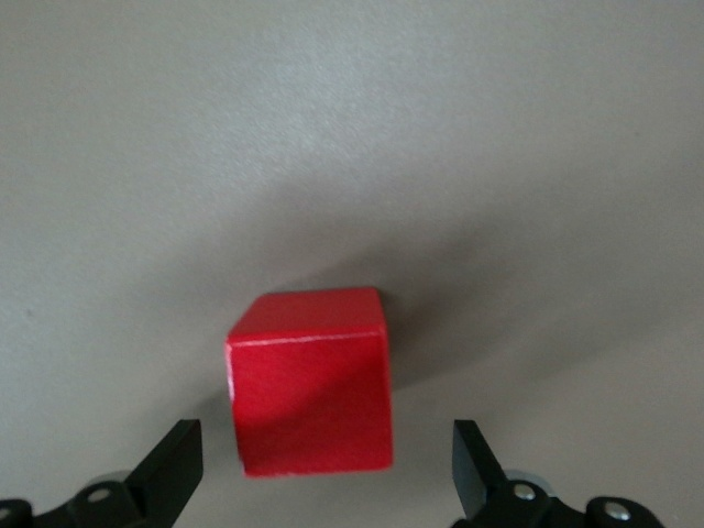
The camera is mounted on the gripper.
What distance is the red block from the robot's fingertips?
About 2.2 inches.
